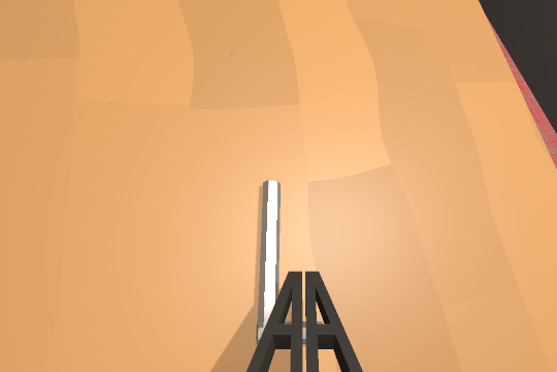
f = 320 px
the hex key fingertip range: 1.6 cm
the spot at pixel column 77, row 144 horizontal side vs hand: Left
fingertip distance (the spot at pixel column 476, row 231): 9.7 cm
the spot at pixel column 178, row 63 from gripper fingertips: 11.9 cm
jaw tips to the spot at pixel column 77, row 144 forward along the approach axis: 4.3 cm
